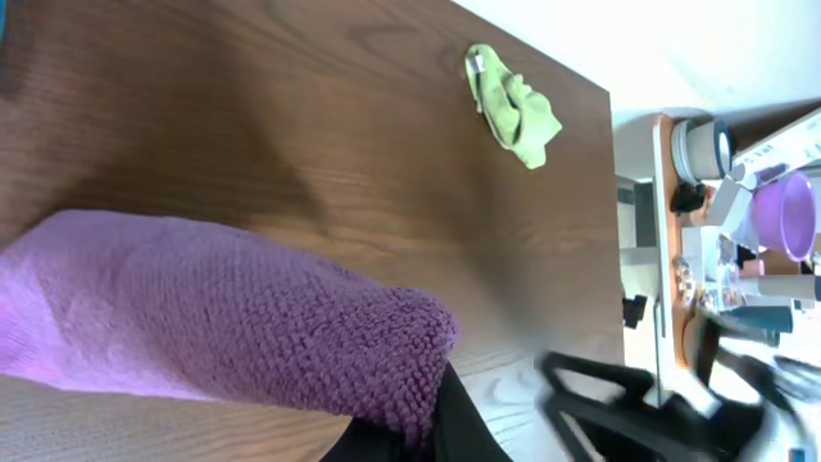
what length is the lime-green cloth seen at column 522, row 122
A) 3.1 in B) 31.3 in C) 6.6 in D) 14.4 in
C
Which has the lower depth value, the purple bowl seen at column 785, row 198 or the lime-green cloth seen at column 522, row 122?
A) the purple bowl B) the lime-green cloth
B
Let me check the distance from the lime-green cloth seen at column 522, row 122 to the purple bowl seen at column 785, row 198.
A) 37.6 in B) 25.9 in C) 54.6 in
C
